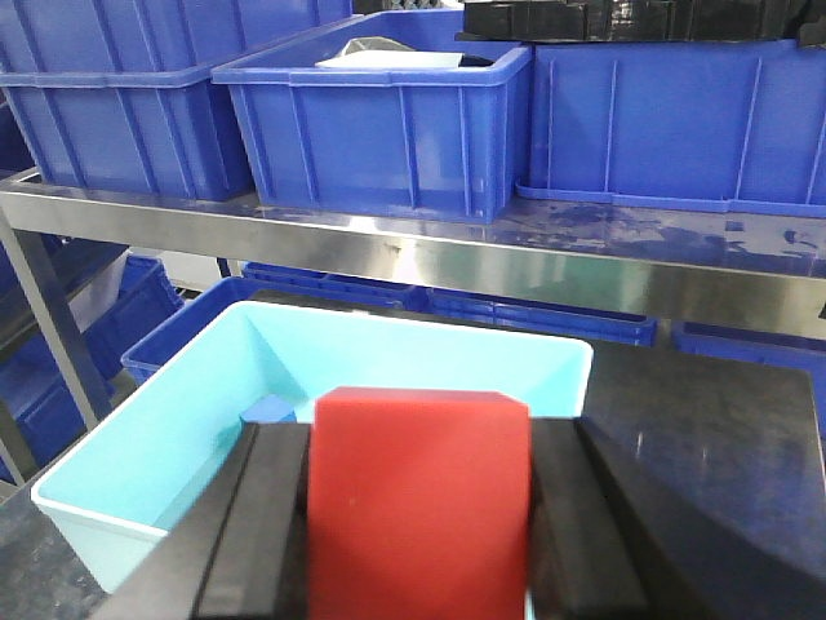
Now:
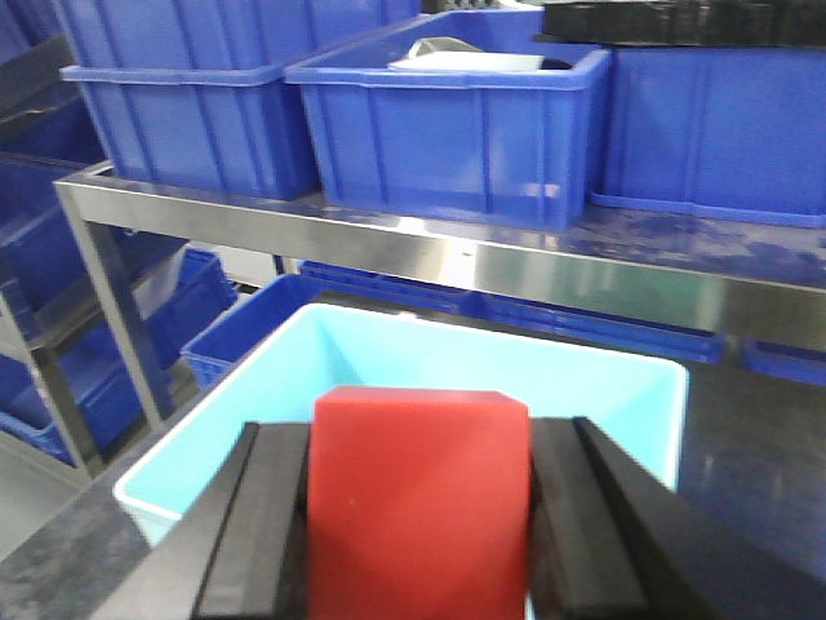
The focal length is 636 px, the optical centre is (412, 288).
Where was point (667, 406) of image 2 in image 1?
[579, 383]
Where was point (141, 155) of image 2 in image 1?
[69, 160]
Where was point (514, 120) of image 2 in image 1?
[437, 116]
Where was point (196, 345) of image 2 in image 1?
[136, 352]
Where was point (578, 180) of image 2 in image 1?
[502, 173]
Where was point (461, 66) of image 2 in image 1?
[384, 64]
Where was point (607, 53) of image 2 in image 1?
[525, 50]
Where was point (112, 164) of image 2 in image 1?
[40, 171]
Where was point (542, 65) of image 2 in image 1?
[461, 62]
